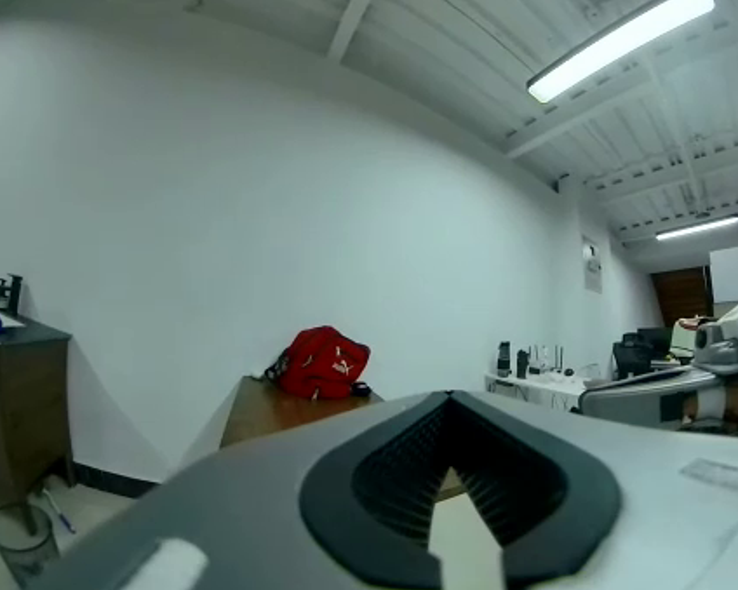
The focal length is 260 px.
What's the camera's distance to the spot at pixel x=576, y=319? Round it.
1.9 meters
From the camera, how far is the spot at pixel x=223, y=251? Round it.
1.2 meters
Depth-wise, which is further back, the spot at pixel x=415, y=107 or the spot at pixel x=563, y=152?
the spot at pixel x=563, y=152
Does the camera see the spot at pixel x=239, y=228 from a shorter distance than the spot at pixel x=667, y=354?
yes
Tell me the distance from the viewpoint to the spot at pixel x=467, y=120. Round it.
1.8 meters
